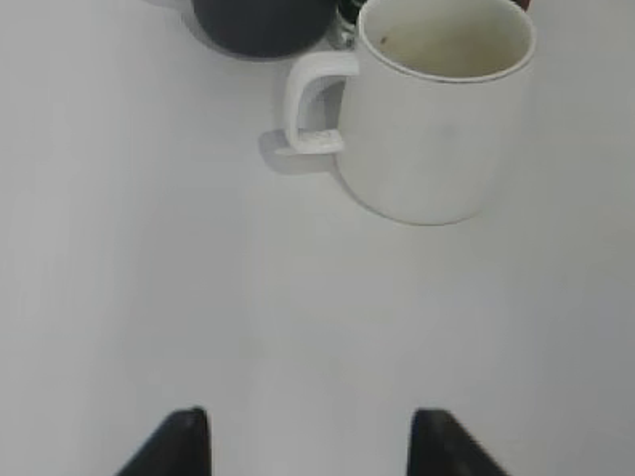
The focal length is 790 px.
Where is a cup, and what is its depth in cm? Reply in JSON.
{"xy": [412, 149], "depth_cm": 36.2}
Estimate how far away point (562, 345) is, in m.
0.349
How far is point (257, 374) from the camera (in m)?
0.335
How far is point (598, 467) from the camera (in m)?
0.311
